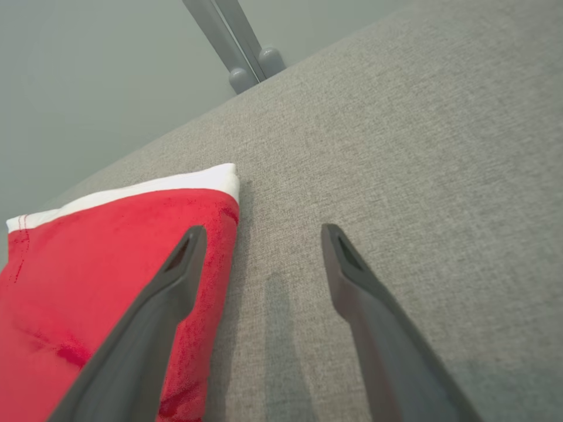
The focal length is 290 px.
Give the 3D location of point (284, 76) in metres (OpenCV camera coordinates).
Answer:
(0.002, -0.113, 0.243)

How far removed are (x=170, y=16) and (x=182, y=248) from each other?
50.1 cm

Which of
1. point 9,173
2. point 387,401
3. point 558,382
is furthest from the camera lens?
point 9,173

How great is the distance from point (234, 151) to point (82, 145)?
0.579 metres

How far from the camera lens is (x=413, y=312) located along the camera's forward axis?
114mm

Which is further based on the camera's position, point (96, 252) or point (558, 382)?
point (96, 252)

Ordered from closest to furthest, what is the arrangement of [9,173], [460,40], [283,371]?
[283,371] < [460,40] < [9,173]

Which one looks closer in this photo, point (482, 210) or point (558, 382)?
point (558, 382)

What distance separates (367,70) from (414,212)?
115 millimetres

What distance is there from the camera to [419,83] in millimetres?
172

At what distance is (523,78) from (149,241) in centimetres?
20.0

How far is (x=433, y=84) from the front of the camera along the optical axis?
16.8 centimetres

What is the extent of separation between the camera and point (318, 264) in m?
0.138

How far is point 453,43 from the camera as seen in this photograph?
17.9 centimetres

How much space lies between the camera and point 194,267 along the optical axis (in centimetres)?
8.8

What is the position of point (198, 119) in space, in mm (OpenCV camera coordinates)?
(-80, -89, 274)

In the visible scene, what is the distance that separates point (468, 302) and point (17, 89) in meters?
0.719

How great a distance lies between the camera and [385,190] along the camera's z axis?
0.474 feet

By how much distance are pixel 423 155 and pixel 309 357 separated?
0.351 feet

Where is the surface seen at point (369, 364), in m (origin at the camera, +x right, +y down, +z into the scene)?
(0.021, 0.036, 0.070)

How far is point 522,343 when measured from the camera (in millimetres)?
99

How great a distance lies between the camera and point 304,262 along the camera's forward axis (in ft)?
0.462

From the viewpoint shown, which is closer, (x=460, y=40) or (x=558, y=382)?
(x=558, y=382)
